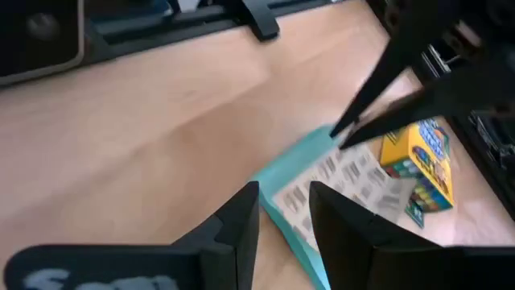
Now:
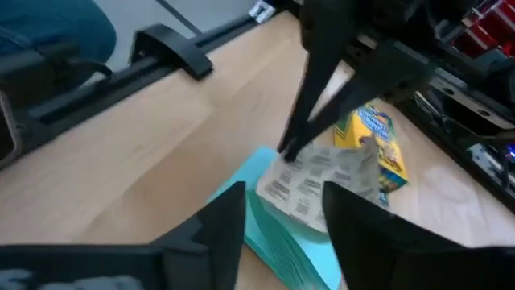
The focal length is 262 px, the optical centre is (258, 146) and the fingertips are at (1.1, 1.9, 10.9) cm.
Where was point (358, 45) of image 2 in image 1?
[456, 34]
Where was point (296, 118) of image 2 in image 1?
[353, 108]
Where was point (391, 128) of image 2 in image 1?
[447, 146]
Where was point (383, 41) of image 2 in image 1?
[497, 46]
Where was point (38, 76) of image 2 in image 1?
out of view
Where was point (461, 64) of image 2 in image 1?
out of view
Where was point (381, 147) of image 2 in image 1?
[432, 162]
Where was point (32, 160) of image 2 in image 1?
[89, 74]
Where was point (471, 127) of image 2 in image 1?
out of view
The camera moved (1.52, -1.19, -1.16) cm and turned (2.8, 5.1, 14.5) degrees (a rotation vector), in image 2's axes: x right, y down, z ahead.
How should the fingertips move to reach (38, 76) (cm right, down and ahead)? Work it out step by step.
In image 1: out of view, so can't triangulate
Estimated depth ≈ 11.0 cm
Right of the camera ≈ -9.4 cm
Down from the camera ≈ -3.0 cm
Offset = (right, down, depth) - fingertips = (-9.4, -3.0, 11.0) - (1.1, 1.9, 10.9) = (-10.5, -4.9, 0.1) cm
Would the fingertips close on that exact spot? no
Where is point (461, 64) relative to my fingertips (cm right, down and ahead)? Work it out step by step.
In image 1: out of view, so can't triangulate
Estimated depth ≈ 12.4 cm
Right of the camera = (x - centre x) × depth / focal length = (461 - 258) × 12.4 / 262 = 9.6 cm
Down from the camera = (y - centre y) × depth / focal length = (64 - 146) × 12.4 / 262 = -3.9 cm
Offset = (right, down, depth) - fingertips = (9.6, -3.9, 12.4) - (1.1, 1.9, 10.9) = (8.5, -5.8, 1.5) cm
Would the fingertips close on that exact spot? no
